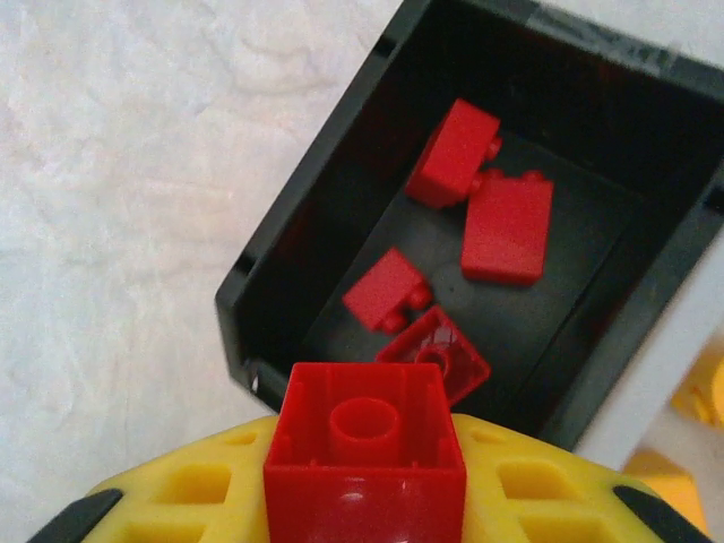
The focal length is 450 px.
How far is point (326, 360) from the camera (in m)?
0.223
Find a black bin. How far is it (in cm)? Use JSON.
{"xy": [283, 238], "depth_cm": 15.8}
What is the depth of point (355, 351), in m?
0.220
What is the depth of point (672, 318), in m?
0.119
